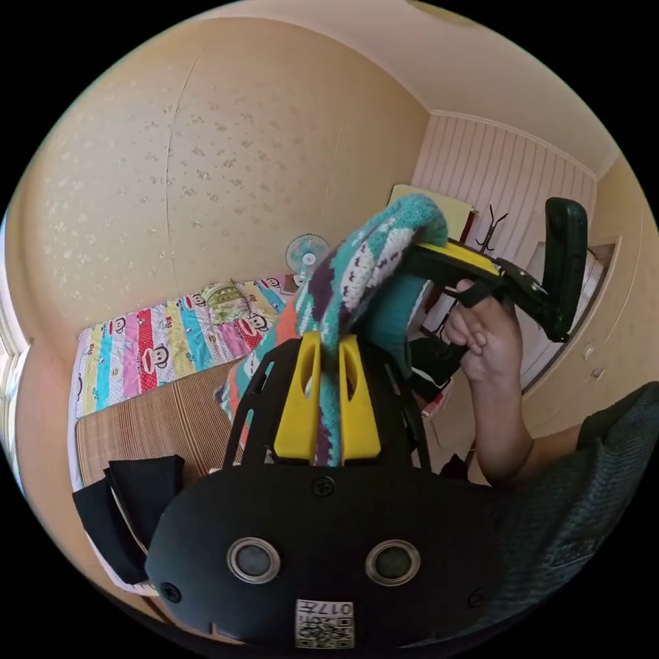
Query: i need the depth for the surface at (342, 233)
(A) 1.37 m (B) 2.00 m (C) 2.91 m (D) 0.94 m
Result: (B)
